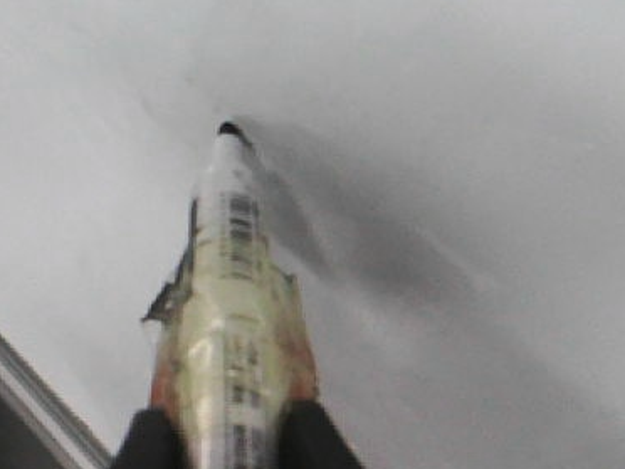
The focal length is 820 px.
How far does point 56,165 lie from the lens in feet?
0.707

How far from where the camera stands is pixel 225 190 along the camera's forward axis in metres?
0.147

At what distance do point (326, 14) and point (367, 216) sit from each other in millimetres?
40

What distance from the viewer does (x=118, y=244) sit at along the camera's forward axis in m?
0.213

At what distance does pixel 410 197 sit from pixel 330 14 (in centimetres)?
3.8

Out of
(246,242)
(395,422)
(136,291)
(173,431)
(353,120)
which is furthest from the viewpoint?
(136,291)

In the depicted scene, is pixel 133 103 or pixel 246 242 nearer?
pixel 246 242

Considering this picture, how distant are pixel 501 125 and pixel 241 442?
0.245 ft

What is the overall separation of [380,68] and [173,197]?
65 millimetres

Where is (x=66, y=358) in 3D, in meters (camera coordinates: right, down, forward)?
(-0.076, 0.038, 0.248)

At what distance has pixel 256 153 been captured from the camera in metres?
0.174

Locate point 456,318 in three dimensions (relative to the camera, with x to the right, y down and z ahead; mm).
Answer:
(28, 17, 165)

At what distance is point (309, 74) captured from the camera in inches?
6.40

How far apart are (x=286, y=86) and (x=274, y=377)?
72mm

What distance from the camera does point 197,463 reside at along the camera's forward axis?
10.0 centimetres

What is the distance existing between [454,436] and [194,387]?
3.23 inches

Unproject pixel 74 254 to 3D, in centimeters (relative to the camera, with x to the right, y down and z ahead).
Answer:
(-6.7, 0.6, 22.5)

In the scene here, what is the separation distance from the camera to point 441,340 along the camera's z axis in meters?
0.169

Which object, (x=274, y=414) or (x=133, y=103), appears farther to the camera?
(x=133, y=103)

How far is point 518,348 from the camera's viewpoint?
16.0 cm

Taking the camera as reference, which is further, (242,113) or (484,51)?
(242,113)

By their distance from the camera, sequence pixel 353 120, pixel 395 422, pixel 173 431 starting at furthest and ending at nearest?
pixel 395 422
pixel 353 120
pixel 173 431

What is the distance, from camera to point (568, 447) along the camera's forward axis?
16.2 cm
